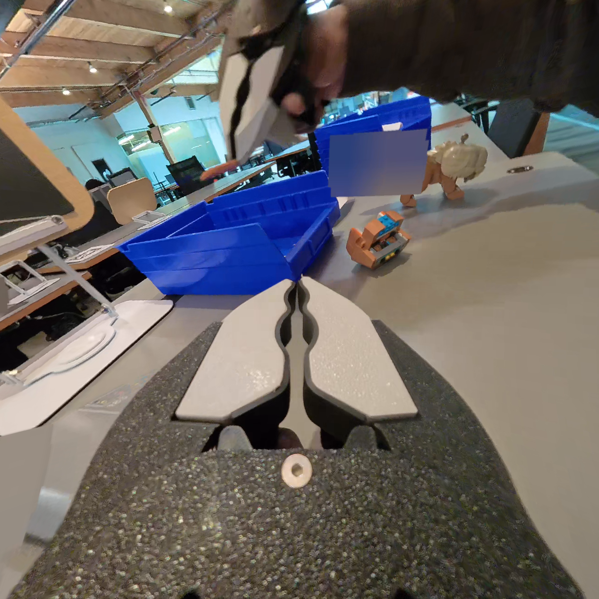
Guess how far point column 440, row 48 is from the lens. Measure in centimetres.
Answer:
about 26 cm
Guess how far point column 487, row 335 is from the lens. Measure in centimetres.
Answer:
about 19 cm
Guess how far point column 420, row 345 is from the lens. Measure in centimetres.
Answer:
about 20 cm
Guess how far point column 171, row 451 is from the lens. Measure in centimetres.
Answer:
about 6 cm
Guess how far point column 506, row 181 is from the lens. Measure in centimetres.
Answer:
about 41 cm
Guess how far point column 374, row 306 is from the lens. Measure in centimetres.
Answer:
about 26 cm
